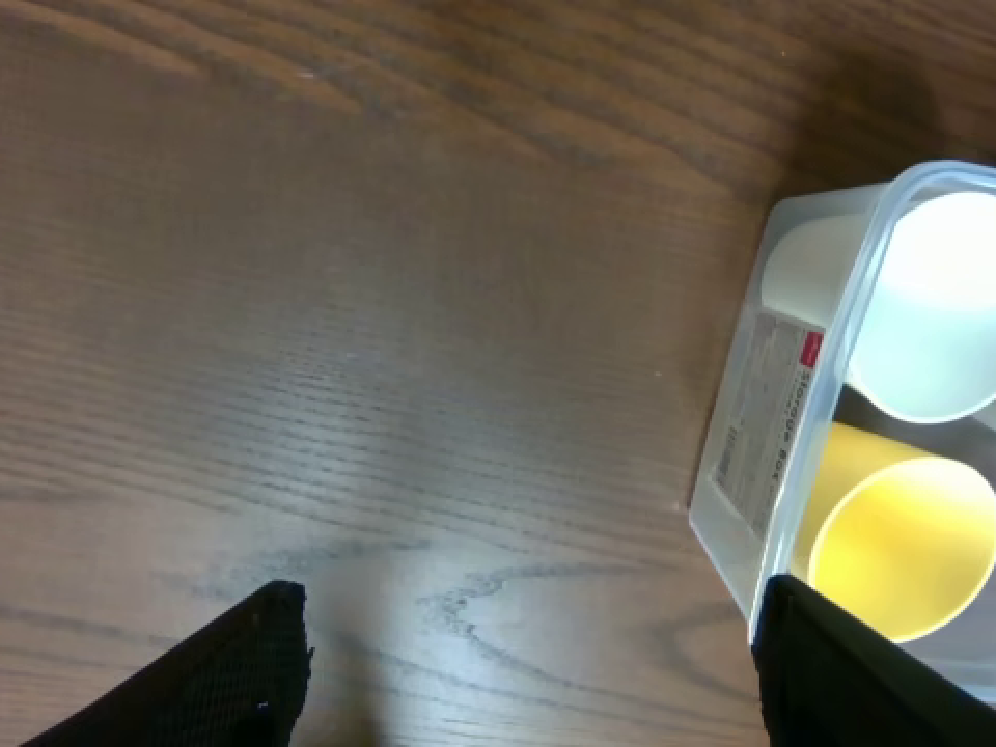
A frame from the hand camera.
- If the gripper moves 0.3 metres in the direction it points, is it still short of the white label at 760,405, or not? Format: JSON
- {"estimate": false}
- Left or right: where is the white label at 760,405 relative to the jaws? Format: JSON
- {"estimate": "right"}
